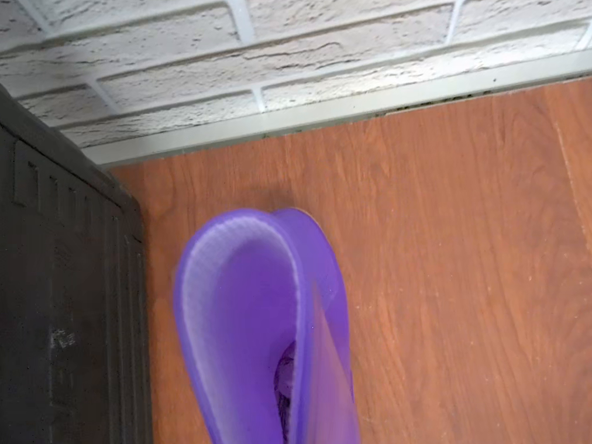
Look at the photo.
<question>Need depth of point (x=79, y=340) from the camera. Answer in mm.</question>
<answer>252</answer>
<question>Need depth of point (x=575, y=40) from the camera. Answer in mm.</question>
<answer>400</answer>
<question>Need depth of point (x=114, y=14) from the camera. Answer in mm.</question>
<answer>323</answer>
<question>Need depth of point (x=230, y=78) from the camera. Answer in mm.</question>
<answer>394</answer>
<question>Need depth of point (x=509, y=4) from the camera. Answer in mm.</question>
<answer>360</answer>
